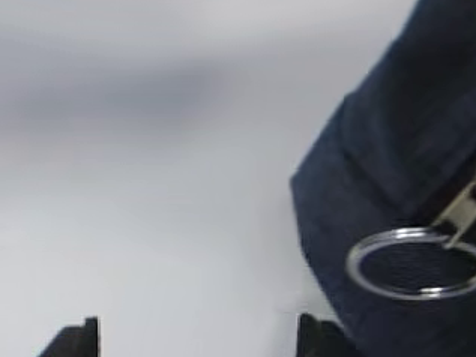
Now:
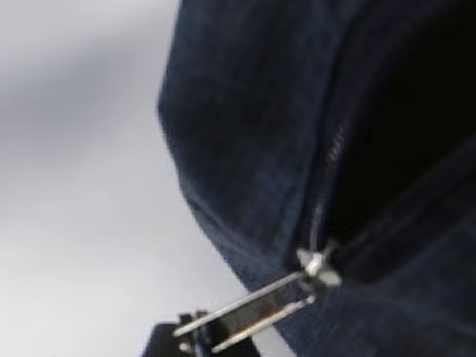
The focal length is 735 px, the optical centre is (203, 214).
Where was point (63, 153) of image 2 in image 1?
[143, 149]
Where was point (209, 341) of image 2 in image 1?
on the gripper
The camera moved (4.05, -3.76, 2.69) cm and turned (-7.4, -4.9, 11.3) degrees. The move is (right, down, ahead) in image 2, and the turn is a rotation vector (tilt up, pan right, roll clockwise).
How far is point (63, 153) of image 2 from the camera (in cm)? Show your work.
Same point in image 1: (143, 149)
Lens distortion: small
Without the rotation = (143, 149) rotated by (7.4, 4.9, -11.3) degrees = (184, 60)
Parallax in x = 184 - 63 = 121 px
Pixels from centre = 184 - 203 = -19 px
Depth = (focal length * move right - pixels from centre * move ahead) / parallax = (735 * 4.05 - (-19) * 2.69) / 121 = (2976.75 - (-51.11)) / 121 = 3027.86 / 121 = 25.0 cm
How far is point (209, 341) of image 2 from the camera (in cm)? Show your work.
Same point in image 1: it moves with the camera, so can't triangulate
Estimated depth: about 10.7 cm
